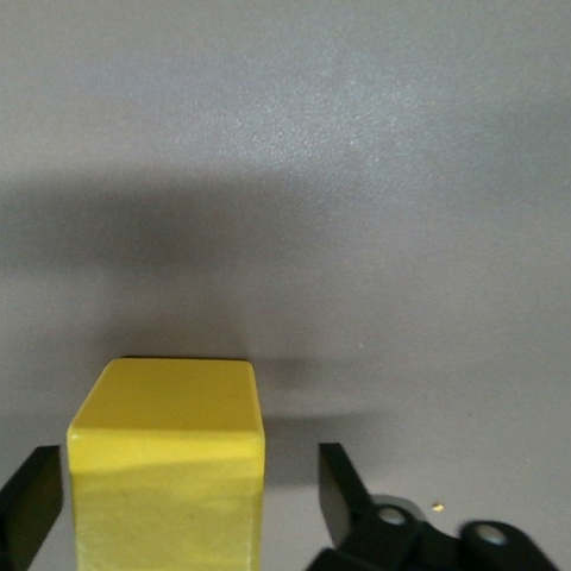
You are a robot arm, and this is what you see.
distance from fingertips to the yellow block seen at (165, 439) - 0.060 m.
